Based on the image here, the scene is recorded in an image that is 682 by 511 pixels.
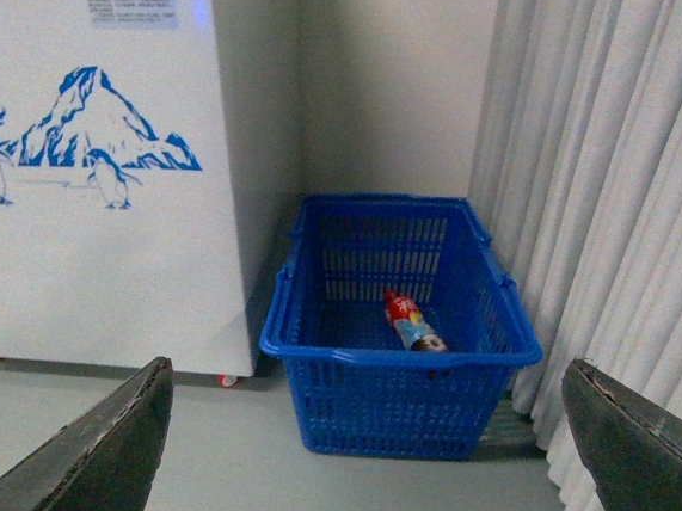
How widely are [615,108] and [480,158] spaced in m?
0.450

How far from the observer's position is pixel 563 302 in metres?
0.663

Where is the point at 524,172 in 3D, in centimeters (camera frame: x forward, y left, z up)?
(77.1, -29.3, 13.2)

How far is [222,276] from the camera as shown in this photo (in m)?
0.696

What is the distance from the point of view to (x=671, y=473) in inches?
2.92

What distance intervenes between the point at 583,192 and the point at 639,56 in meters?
0.161

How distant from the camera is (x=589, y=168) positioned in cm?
57.0

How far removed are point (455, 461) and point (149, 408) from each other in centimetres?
74.0

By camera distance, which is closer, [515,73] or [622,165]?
[622,165]

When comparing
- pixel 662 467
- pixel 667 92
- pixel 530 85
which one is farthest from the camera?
pixel 530 85

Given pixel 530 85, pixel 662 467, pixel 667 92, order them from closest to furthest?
pixel 662 467
pixel 667 92
pixel 530 85

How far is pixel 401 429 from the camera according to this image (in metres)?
0.686

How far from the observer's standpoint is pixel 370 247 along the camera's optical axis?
982 mm

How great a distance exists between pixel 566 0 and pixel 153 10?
1.665 ft

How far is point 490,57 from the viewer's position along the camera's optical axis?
0.895 meters

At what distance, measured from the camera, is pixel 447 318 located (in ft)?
3.008

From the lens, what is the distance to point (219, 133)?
57.9 cm

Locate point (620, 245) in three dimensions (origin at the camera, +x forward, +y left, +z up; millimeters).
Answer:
(519, -301, 11)

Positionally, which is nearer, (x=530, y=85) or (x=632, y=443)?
(x=632, y=443)

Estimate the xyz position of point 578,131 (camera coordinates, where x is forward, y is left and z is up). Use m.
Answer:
(0.590, -0.289, 0.151)

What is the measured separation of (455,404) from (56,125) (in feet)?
2.059

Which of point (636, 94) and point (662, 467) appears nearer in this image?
point (662, 467)

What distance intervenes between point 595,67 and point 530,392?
1.563ft
